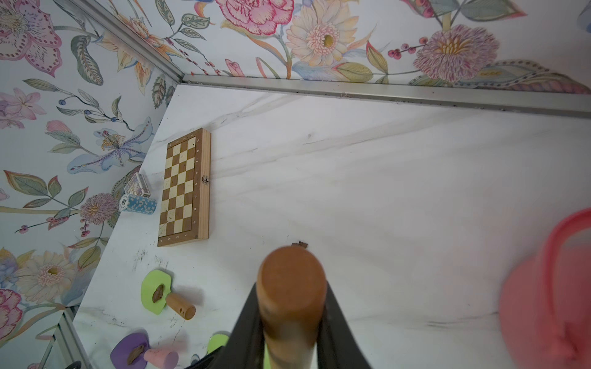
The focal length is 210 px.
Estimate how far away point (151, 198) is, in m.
0.555
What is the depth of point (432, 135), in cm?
29.7
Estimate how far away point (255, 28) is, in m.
0.381
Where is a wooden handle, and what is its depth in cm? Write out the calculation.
Position in the image: (292, 278)
Endpoints: (259, 307), (323, 307)
Apparent size = 323 - 259 = 64 px
True size ~ 2.1 cm
Distance = focal length * true size / apparent size = 210 * 2.1 / 64 = 6.9 cm
